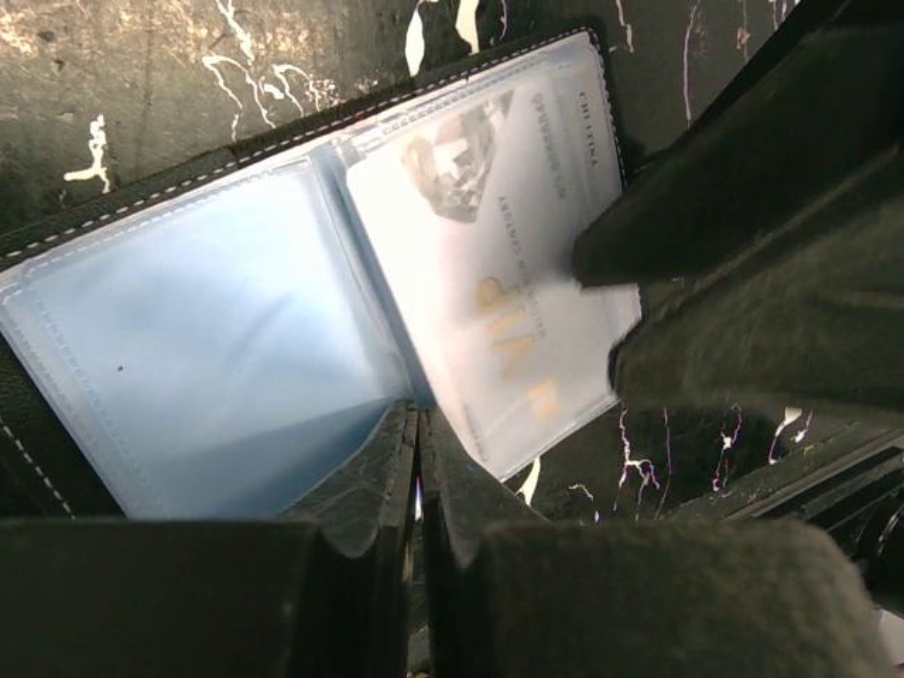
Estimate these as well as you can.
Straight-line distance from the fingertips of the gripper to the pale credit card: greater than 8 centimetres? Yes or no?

no

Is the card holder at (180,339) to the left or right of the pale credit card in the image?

left

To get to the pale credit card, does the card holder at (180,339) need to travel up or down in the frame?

up

